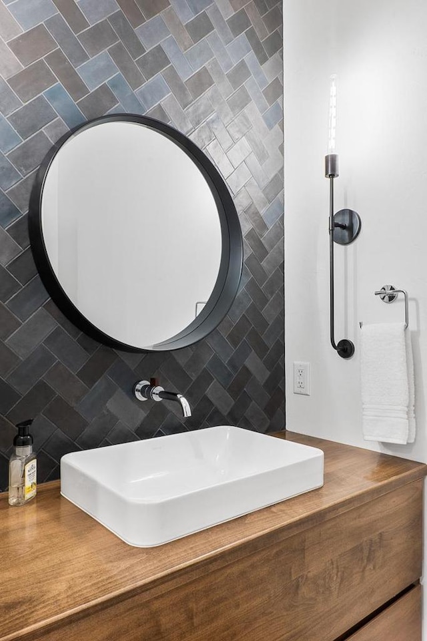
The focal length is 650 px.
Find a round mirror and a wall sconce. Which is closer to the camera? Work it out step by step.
Round mirror: pixel (135, 234), depth ≈ 168.9 cm
Wall sconce: pixel (337, 220), depth ≈ 188.0 cm
Depths: 168.9 < 188.0
Closer to the camera: round mirror
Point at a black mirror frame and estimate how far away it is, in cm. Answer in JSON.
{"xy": [228, 244], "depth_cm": 188.0}
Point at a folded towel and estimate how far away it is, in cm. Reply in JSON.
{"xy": [387, 383], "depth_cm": 166.7}
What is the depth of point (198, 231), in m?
1.823
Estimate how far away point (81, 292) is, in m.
1.577
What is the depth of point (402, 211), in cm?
172.4
